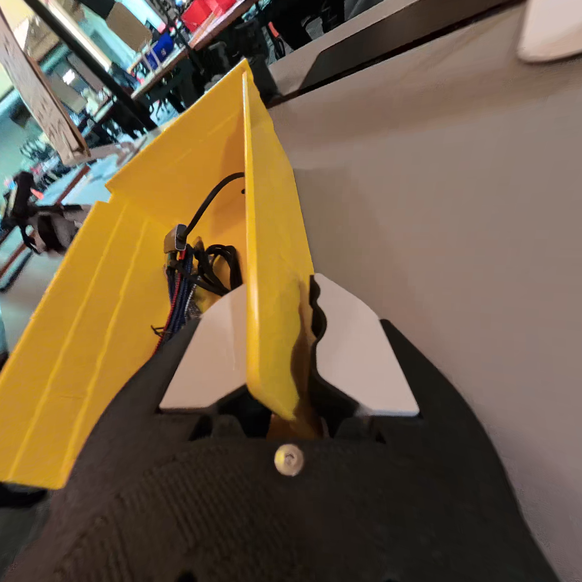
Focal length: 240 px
**Question:** Depth of pixel (449,35) minus depth of the yellow bin located at (271,220)? Give it in inches.
**Answer:** 5.1

**Question:** Is pixel (49,71) at a shallower depth than pixel (412,319)? Write 1 for yes and 0 for no.
**Answer:** 0

**Question:** Depth reading at pixel (454,68)? Give it in inches.
**Answer:** 8.9

**Question:** Hey, which is nearer the camera, pixel (72,272) or pixel (316,546)?
**Answer:** pixel (316,546)

